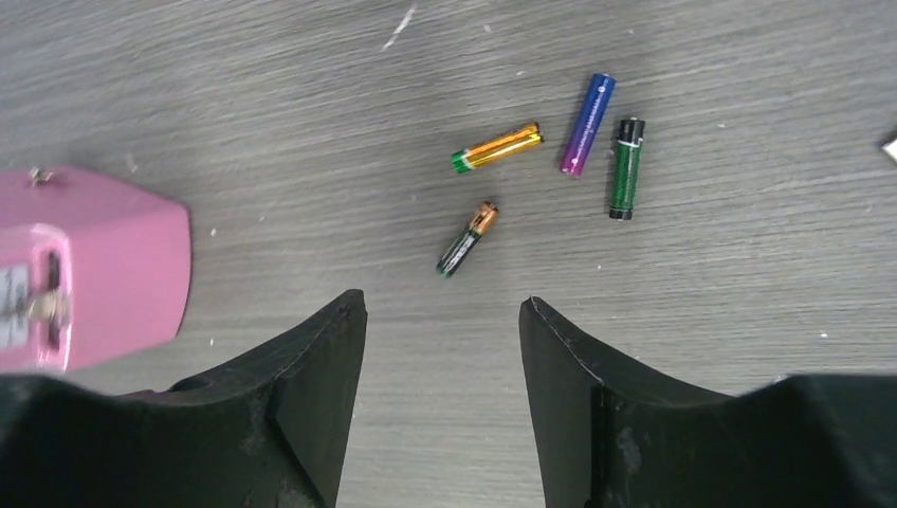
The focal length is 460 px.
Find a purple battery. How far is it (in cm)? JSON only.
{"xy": [602, 84], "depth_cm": 19.0}
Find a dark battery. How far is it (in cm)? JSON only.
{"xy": [630, 137], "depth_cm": 19.2}
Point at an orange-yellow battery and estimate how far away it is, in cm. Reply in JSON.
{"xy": [525, 138], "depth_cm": 20.3}
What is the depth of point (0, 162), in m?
0.302
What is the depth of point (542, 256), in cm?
22.3
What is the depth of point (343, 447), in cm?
12.5
